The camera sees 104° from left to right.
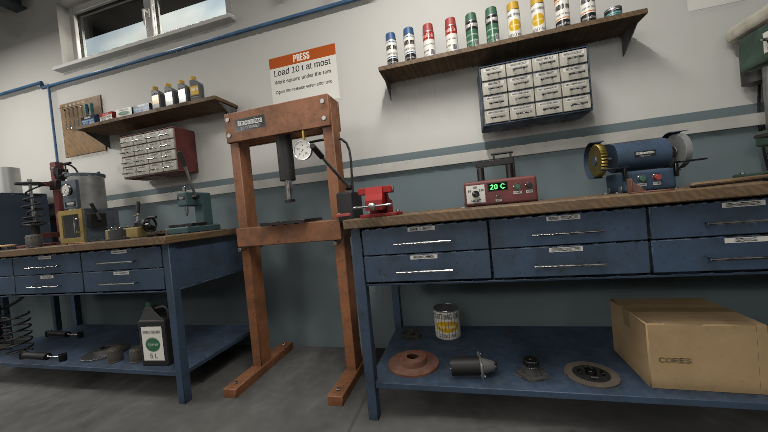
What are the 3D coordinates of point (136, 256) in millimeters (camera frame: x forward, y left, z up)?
(1609, 1316, -215)

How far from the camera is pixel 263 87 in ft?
7.006

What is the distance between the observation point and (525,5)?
170.1 centimetres

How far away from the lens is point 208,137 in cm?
226.9

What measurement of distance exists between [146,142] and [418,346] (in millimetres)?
2341

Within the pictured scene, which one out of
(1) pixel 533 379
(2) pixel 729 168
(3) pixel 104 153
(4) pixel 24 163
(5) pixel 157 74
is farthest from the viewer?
(4) pixel 24 163

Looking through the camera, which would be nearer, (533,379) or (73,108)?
(533,379)

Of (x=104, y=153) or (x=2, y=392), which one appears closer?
(x=2, y=392)

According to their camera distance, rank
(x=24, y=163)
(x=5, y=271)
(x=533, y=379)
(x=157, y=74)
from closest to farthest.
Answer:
(x=533, y=379) → (x=5, y=271) → (x=157, y=74) → (x=24, y=163)

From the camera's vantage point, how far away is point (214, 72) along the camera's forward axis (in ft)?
7.321

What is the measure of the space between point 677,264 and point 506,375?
73.8 cm

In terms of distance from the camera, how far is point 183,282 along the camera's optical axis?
5.350ft

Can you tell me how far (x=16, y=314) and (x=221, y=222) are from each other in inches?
100.57

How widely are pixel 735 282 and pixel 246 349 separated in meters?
2.904

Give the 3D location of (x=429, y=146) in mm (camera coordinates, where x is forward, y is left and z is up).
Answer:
(1866, -281, 429)

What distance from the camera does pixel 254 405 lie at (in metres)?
1.506

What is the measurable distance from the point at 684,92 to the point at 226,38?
282.5 cm

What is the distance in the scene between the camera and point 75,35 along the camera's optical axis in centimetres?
267.7

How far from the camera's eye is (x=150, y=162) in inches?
86.22

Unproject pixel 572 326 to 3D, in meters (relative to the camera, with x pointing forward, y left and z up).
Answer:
(1.676, -1.044, -0.612)

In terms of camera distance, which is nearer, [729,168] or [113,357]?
[729,168]

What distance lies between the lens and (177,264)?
1.595 metres

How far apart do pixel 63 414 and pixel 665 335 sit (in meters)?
2.802
